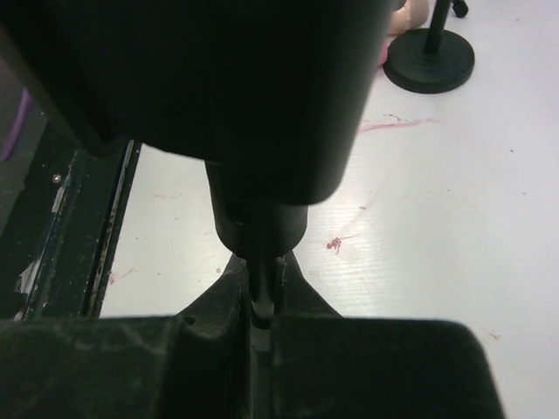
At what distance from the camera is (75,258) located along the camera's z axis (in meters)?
0.369

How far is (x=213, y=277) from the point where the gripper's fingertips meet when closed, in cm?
20.3

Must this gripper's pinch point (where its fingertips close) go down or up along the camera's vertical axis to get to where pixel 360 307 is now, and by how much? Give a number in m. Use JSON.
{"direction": "down", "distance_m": 0.066}

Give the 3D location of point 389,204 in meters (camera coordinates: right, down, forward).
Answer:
(0.109, -0.007, 0.350)

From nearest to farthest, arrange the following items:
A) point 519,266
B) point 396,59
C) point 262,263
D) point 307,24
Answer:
1. point 307,24
2. point 262,263
3. point 519,266
4. point 396,59

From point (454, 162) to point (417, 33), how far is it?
7.76 inches

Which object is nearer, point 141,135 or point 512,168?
point 141,135

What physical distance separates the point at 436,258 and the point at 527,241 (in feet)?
0.278

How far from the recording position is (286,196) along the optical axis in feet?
0.204

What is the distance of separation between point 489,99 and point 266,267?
41.5 centimetres

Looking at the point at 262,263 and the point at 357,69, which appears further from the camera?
the point at 262,263

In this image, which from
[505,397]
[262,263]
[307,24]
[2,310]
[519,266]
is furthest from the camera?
[2,310]

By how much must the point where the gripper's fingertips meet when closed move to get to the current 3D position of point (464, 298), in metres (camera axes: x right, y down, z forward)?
(0.165, 0.057, 0.147)

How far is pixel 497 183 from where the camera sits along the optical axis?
34.5cm

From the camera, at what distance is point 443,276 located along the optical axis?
12.11 inches

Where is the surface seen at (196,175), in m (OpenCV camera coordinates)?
(-0.099, -0.041, 0.400)

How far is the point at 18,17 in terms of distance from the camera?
46 mm

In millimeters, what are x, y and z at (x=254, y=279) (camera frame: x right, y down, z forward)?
(-8, 21, 106)

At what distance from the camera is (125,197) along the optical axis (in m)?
0.403

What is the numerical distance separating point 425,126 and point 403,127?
24 millimetres

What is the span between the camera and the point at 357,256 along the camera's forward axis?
0.328 meters

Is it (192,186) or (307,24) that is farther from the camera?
(192,186)

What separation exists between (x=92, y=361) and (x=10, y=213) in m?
0.489

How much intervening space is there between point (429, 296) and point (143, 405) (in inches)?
12.29

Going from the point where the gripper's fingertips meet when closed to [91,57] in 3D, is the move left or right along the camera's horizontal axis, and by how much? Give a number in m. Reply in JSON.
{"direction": "left", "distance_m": 0.022}

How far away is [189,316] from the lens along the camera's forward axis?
7.7 centimetres

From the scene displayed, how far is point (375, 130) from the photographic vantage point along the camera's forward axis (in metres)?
0.398
